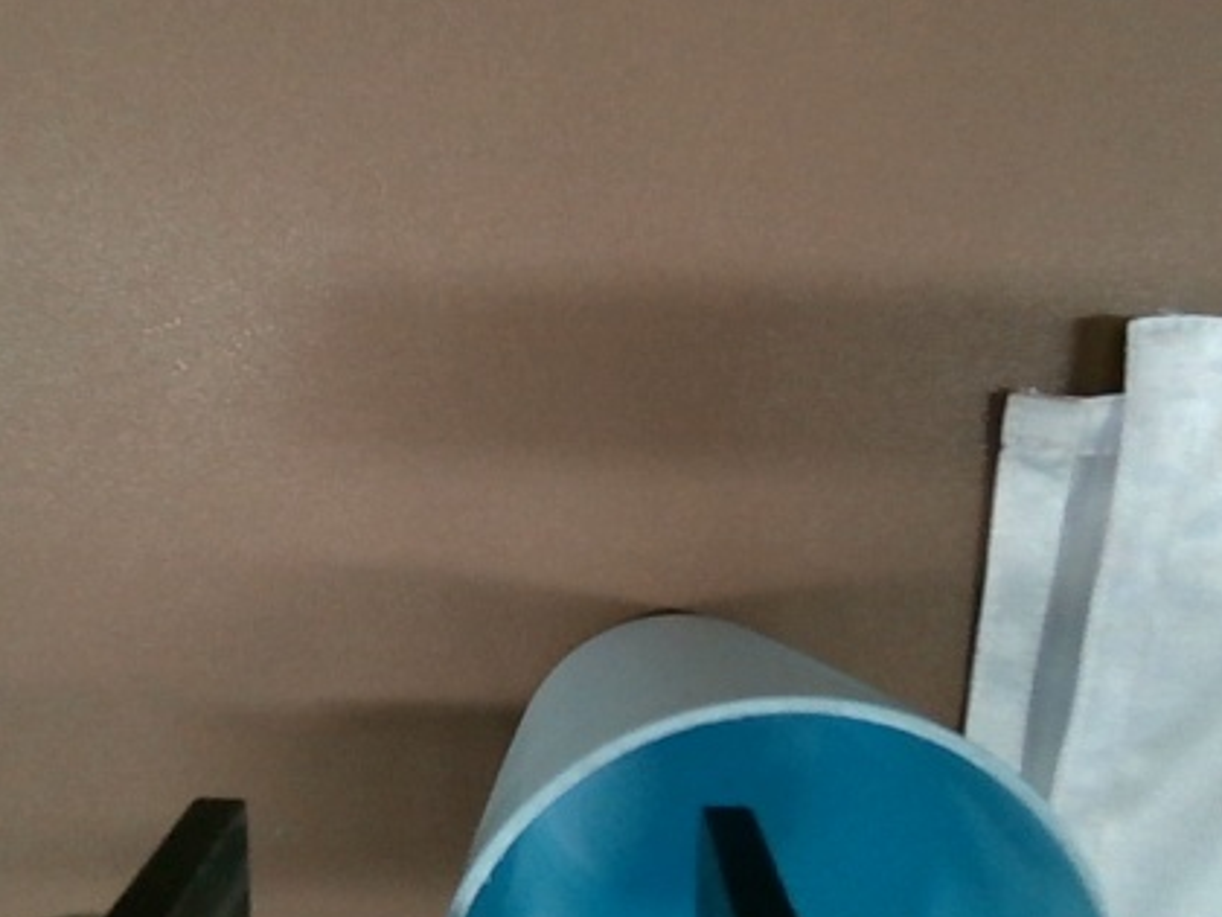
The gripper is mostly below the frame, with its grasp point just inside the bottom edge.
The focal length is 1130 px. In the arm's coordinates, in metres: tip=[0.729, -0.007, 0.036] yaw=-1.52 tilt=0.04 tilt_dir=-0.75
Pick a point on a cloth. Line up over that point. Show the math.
Cloth: pixel (1220, 650)
Where the gripper would land: (470, 884)
Offset right in the image: about 0.133 m
Offset up in the image: about 0.024 m
Image right, in the arm's axes = (cos(yaw), sin(yaw)) = (cos(-1.52), sin(-1.52)) = (0.051, -0.999)
Image up, in the arm's axes = (-sin(yaw), cos(yaw)) = (0.999, 0.051)
Move = offset right * image right + offset up * image up = 0.133 * (0.051, -0.999) + 0.024 * (0.999, 0.051) = (0.031, -0.132) m
New position = tip + move = (0.729, -0.007) + (0.031, -0.132) = (0.760, -0.139) m
Distance to move = sqrt(0.031^2 + (-0.132)^2) = 0.136 m
Lined up before moving (within 0.02 m)? 0.136 >= 0.02, so no
